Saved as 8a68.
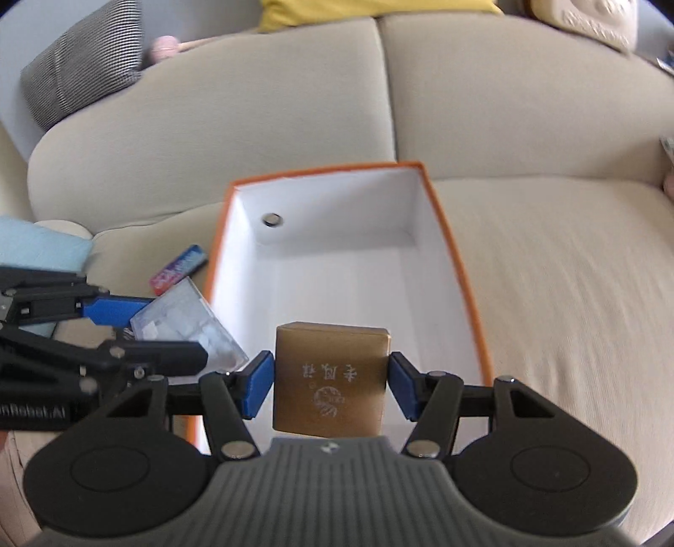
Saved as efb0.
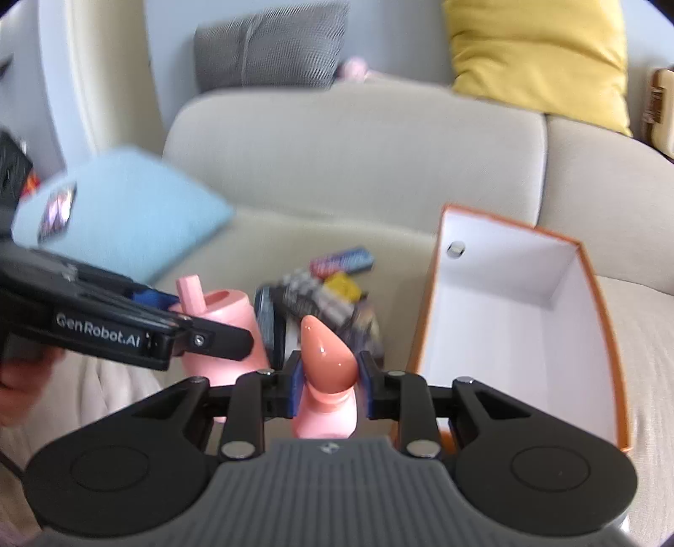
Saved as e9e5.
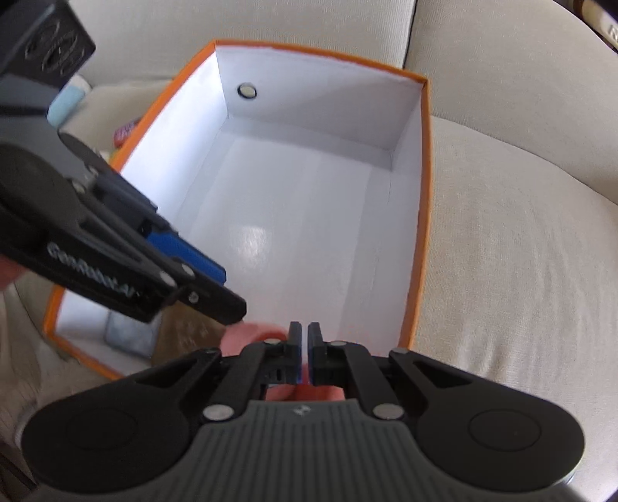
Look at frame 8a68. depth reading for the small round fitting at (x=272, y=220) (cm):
39
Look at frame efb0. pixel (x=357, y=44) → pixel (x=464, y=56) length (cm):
29
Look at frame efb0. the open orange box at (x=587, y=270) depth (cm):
33
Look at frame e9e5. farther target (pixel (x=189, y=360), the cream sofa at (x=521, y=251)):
cream sofa at (x=521, y=251)
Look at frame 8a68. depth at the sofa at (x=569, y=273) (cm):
38
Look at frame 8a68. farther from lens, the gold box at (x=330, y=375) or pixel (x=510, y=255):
pixel (x=510, y=255)
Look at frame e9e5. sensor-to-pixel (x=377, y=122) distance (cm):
30
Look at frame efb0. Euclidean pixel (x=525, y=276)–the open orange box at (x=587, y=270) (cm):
11
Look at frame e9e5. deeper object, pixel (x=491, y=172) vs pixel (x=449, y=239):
pixel (x=491, y=172)
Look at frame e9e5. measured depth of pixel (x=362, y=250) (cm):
29
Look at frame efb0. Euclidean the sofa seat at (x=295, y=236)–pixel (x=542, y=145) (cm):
54
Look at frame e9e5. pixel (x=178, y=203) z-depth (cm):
30
